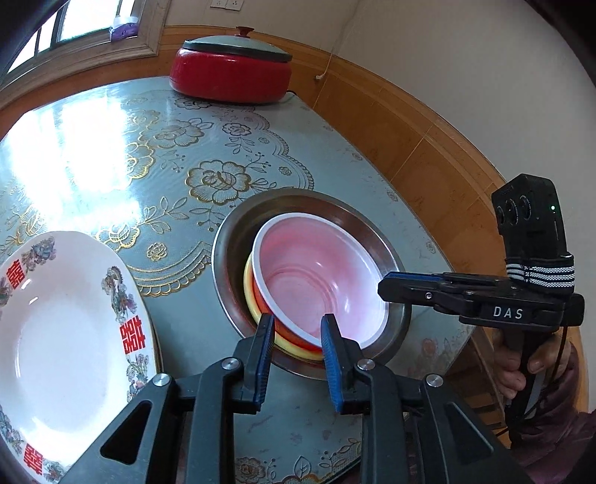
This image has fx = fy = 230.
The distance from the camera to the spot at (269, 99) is 458 mm.
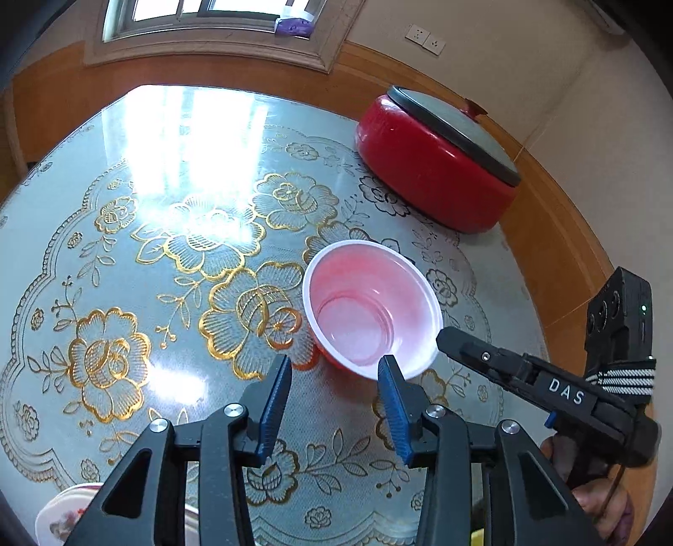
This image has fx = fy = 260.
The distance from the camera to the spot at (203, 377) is 167 mm.
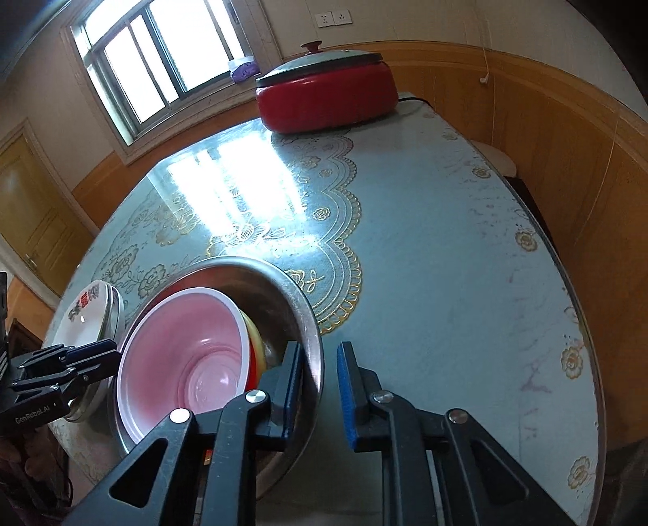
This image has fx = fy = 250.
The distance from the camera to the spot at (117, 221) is 525 mm.
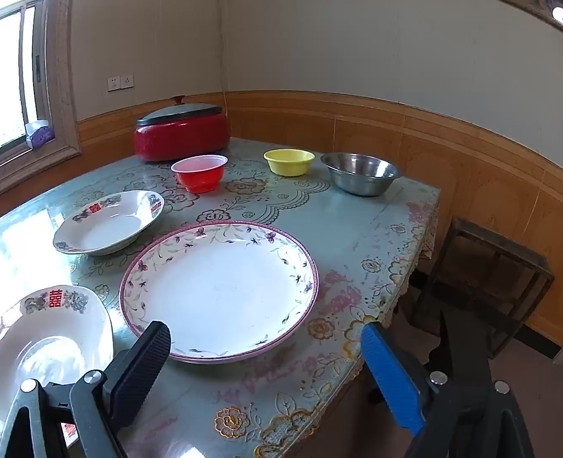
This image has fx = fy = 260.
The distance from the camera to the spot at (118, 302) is 244 mm.
